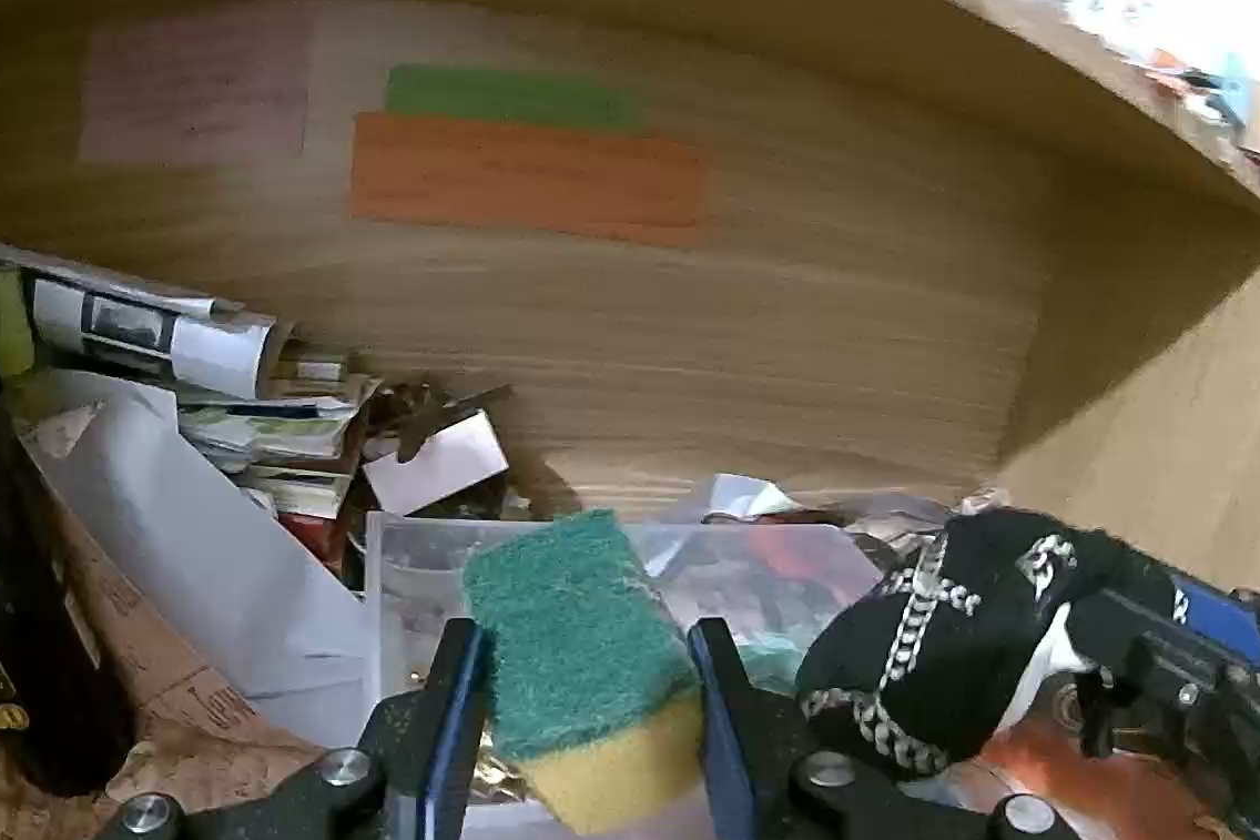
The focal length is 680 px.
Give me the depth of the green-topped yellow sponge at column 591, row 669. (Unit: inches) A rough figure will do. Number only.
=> 4
